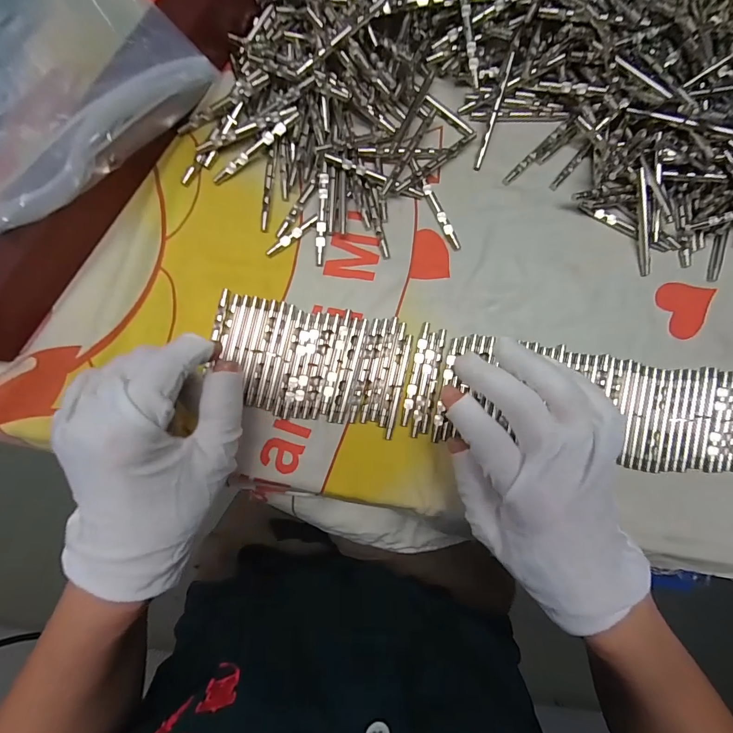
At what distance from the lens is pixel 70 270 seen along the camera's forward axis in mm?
236

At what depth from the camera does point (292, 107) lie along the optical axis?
0.234 meters

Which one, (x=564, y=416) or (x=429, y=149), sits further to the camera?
(x=429, y=149)

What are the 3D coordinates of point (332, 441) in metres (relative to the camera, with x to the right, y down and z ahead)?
(-0.022, 0.048, 0.238)

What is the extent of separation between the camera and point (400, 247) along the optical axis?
24.8 centimetres

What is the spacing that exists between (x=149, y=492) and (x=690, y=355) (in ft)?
1.099

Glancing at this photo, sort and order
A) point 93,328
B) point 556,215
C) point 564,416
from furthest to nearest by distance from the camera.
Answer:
point 556,215 > point 93,328 > point 564,416

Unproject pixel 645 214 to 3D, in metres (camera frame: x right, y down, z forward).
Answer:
(0.185, -0.101, 0.246)

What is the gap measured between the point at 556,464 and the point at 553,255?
15.0 cm

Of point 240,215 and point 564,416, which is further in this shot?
point 240,215

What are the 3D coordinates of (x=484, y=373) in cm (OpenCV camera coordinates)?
(6.4, 0.4, 20.2)

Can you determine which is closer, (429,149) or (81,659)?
(81,659)

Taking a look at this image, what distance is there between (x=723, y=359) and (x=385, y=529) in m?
0.274

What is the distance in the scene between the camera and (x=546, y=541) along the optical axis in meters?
0.173

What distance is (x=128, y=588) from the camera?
17.7 cm

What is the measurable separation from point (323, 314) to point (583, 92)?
0.221m

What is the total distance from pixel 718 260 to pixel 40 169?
421 mm

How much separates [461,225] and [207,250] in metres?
0.168

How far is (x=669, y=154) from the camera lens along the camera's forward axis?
0.799 ft

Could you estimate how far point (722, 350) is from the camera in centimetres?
25.2

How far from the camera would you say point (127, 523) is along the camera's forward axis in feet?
0.554

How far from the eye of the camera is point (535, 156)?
25.3 centimetres

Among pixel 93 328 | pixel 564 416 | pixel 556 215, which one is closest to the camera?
pixel 564 416
